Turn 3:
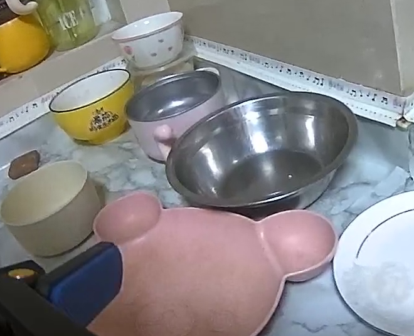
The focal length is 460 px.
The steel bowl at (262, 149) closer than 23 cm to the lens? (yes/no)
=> No.
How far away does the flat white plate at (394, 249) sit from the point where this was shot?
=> It's roughly 35.4 cm from the lens.
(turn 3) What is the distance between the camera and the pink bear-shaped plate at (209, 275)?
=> Approximately 39.5 cm.
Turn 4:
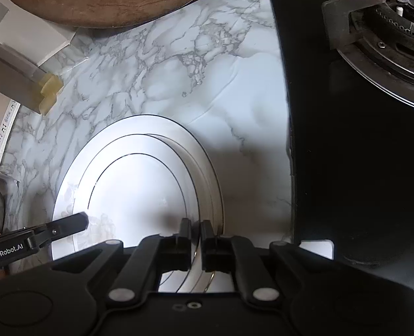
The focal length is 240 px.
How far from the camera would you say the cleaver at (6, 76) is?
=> I'd say 35.1 cm.
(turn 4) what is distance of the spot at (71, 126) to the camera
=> It's roughly 34.8 cm from the lens.
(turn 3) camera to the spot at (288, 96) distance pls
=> Its depth is about 50.9 cm.
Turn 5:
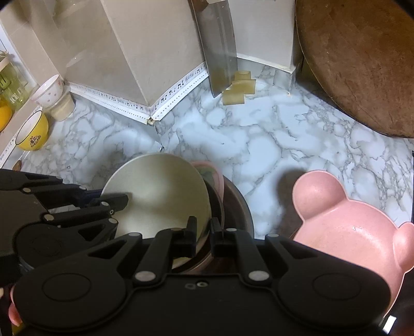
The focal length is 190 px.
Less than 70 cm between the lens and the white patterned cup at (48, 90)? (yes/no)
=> Yes.
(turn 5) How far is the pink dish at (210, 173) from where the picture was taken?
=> It's roughly 22.0 cm from the lens.
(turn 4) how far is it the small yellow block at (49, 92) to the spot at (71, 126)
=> Around 15.7 cm.
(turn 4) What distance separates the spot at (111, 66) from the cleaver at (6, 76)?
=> I'd say 25.4 cm.
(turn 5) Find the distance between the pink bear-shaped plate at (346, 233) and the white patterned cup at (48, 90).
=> Close to 70.5 cm.
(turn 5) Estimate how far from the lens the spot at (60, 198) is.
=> The spot at (60, 198) sits about 13.5 cm away.
